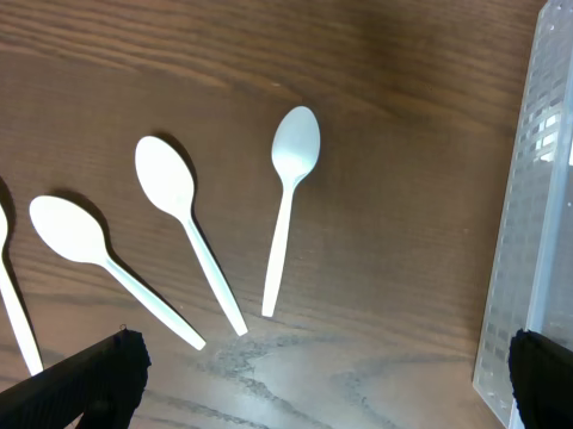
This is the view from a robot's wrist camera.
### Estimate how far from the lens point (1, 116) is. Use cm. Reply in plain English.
About 33.4 centimeters from the camera.

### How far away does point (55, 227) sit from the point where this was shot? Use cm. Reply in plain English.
Somewhere near 31.6 centimeters.

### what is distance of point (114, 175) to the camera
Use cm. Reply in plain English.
The depth is 32.3 centimeters.

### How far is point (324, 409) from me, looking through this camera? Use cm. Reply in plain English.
29.7 centimeters, roughly.

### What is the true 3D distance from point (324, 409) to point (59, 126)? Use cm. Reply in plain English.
Best guess: 30.8 centimeters.

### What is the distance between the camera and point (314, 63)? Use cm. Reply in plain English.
The camera is 31.7 centimeters from point (314, 63).

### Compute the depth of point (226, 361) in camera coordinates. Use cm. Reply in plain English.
Its depth is about 30.5 centimeters.

